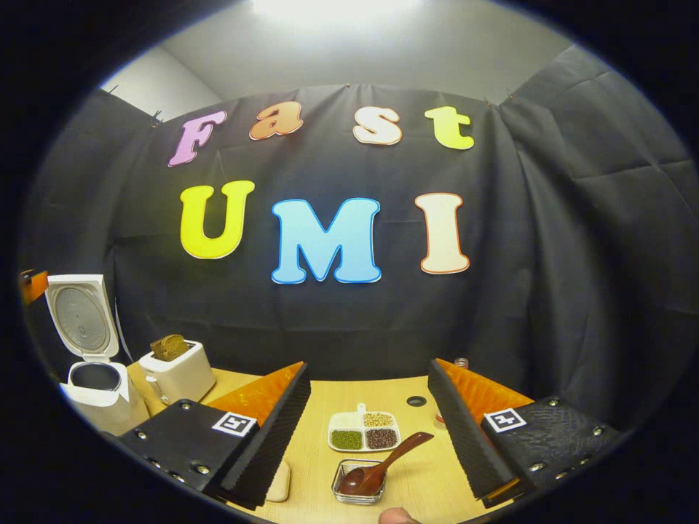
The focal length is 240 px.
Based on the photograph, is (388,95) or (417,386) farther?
(388,95)

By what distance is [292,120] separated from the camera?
29.56 inches

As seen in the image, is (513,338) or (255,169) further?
(255,169)

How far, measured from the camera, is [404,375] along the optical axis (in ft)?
2.27

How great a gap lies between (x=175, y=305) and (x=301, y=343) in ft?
1.68

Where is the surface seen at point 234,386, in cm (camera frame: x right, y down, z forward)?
(-36.1, 42.5, 55.0)

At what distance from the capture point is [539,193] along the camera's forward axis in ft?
1.94

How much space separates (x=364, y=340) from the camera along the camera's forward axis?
69.9 cm

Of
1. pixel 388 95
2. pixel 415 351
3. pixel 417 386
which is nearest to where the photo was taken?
pixel 417 386

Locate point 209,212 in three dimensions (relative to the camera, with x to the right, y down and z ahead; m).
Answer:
(-0.499, -0.197, 0.702)

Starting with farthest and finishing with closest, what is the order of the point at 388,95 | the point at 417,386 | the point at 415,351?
the point at 388,95, the point at 415,351, the point at 417,386

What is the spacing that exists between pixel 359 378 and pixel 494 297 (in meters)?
0.55

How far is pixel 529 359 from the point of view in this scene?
52.1 centimetres

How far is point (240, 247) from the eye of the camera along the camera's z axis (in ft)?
2.33

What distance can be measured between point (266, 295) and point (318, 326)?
0.20 m

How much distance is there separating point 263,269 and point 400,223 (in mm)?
470

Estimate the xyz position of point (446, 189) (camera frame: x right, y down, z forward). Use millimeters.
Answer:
(337, -292, 735)

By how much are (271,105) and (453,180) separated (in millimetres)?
851

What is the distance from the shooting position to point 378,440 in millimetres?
344

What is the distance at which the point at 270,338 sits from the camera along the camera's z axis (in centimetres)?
70.3

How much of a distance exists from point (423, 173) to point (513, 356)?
0.78 meters

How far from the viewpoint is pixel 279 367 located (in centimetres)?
69.9

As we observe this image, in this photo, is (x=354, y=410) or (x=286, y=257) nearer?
(x=354, y=410)
